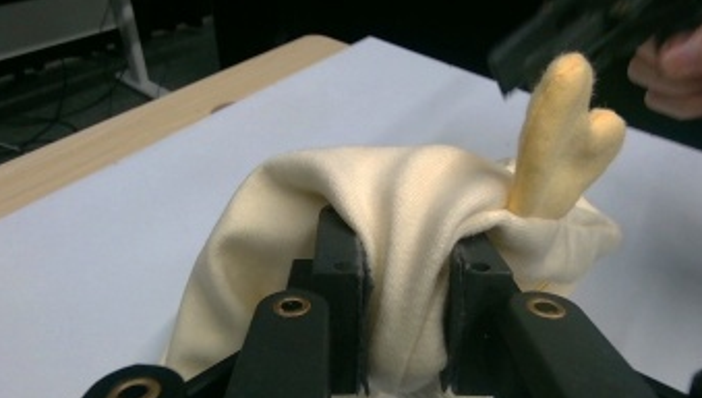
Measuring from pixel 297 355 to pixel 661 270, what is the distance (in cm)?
38.0

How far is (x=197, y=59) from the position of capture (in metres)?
2.039

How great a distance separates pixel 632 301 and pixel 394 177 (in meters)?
0.309

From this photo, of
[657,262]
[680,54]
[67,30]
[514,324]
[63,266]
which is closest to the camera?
[514,324]

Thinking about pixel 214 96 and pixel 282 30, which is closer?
pixel 214 96

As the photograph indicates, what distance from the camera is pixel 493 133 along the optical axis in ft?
1.560

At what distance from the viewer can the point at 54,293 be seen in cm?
28.5

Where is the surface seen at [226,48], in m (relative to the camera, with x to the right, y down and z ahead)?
(-0.450, -0.544, 1.637)

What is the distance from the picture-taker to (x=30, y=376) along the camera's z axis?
0.244 m

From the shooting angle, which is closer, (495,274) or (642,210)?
(495,274)

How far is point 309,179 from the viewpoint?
98 mm

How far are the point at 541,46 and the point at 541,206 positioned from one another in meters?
0.168

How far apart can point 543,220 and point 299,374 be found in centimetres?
6.2

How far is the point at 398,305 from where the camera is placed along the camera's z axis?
0.271ft

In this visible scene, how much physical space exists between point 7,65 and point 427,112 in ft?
6.232

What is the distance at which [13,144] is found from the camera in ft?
4.929

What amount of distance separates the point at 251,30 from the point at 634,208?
1.497 metres

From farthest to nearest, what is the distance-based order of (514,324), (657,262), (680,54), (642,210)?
(642,210), (657,262), (680,54), (514,324)

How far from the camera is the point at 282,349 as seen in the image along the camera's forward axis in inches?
2.36

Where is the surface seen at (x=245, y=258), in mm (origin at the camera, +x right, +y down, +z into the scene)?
(-27, 15, 114)

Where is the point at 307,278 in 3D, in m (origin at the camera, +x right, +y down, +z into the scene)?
(-0.008, 0.015, 0.084)

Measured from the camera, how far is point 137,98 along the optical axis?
1770mm
